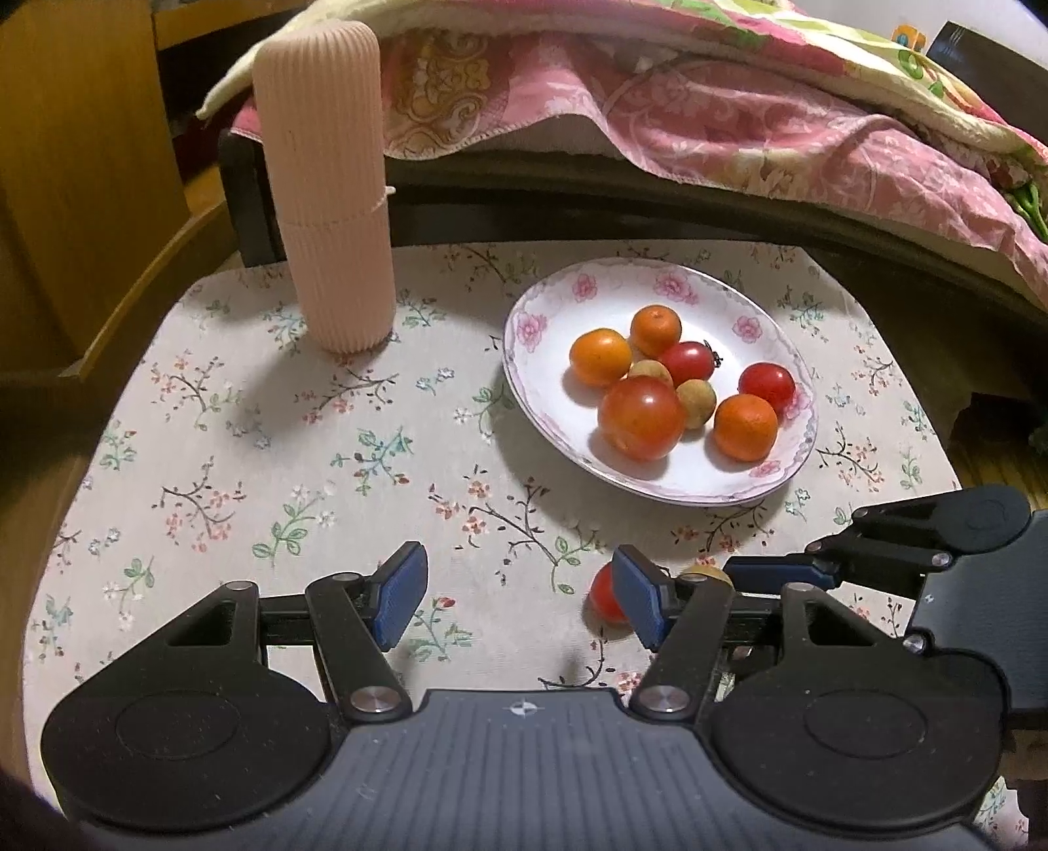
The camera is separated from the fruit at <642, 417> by 22 cm.
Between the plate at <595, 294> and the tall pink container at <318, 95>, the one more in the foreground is the tall pink container.
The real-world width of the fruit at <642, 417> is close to 4 cm.
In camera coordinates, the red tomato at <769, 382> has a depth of 25 cm.
